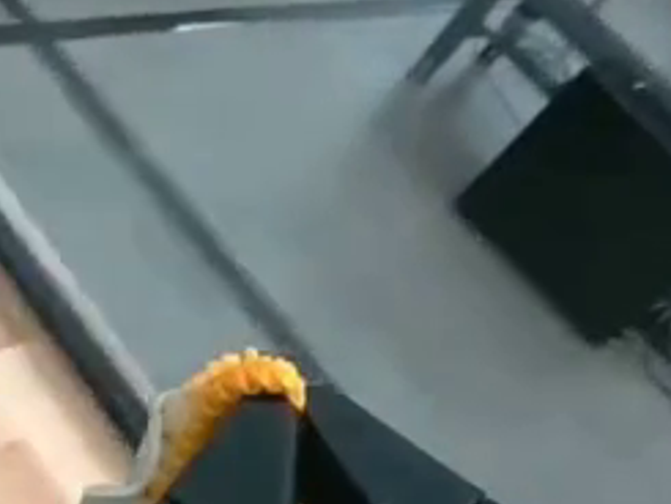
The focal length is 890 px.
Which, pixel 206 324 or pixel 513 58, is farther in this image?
pixel 513 58

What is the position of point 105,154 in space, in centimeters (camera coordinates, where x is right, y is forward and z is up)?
(-55.5, 210.4, 23.4)

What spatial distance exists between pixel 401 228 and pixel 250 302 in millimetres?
693

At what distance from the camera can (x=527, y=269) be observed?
9.029ft

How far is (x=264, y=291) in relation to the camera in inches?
83.58

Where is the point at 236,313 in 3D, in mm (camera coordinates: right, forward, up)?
(-229, 2020, -140)

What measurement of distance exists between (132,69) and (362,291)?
85.4 cm

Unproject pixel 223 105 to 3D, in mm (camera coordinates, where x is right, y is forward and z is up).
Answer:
(-322, 2510, 412)

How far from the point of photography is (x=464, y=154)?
10.212ft

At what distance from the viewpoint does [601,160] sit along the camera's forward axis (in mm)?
2523

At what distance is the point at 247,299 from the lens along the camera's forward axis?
2.069m

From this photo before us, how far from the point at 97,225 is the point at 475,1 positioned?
170.2 centimetres

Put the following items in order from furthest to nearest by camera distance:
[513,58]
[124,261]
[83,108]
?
1. [513,58]
2. [83,108]
3. [124,261]

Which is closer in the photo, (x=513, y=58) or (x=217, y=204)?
(x=217, y=204)

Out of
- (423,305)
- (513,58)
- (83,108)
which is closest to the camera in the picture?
(83,108)

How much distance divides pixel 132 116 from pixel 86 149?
218mm

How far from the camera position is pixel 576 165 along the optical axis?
2.566m

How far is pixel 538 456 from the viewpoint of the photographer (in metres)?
2.311

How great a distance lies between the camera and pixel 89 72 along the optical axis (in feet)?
7.422

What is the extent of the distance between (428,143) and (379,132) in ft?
0.694

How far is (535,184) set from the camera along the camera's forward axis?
104.21 inches

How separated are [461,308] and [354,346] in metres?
0.467

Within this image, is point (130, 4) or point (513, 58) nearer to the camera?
point (130, 4)
